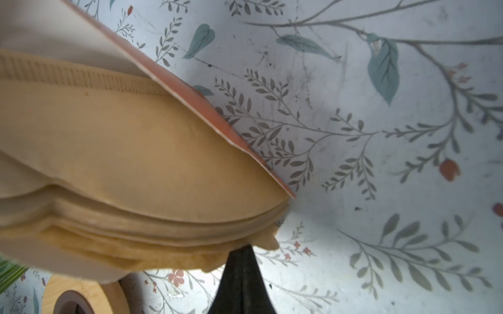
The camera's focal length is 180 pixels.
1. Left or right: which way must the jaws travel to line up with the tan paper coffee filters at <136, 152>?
left
